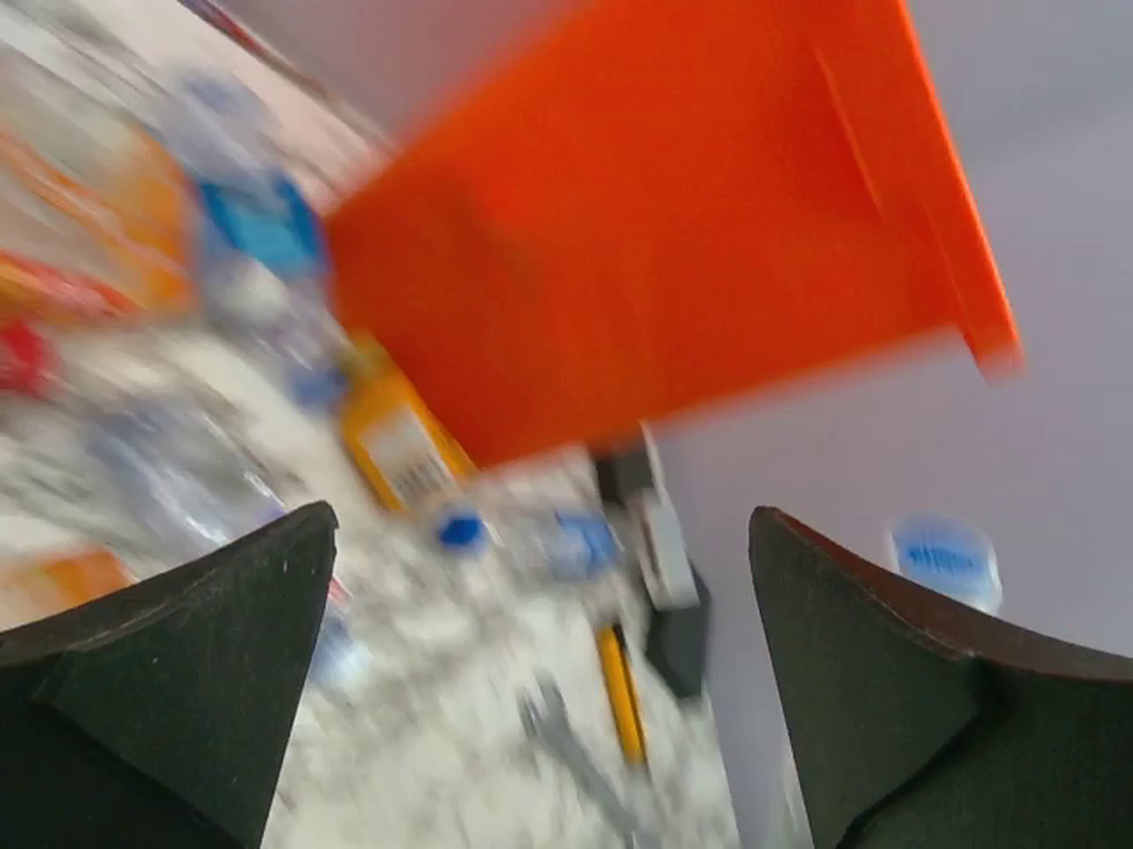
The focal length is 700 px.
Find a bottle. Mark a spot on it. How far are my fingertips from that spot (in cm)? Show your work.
Where the fingertips would meet: at (540, 521), depth: about 14.9 cm
Bottle: at (402, 451), depth: about 44.4 cm
Ahead = object depth - fingertip depth = 44.4 - 14.9 = 29.5 cm
Right of the fingertips: about -10.2 cm
Down from the fingertips: about -0.7 cm
Distance = sqrt(ahead^2 + right^2 + down^2) = sqrt(29.5^2 + (-10.2)^2 + (-0.7)^2) = 31.2 cm
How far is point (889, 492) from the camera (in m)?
0.797
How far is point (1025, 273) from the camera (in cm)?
77.2
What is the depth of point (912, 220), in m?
0.331
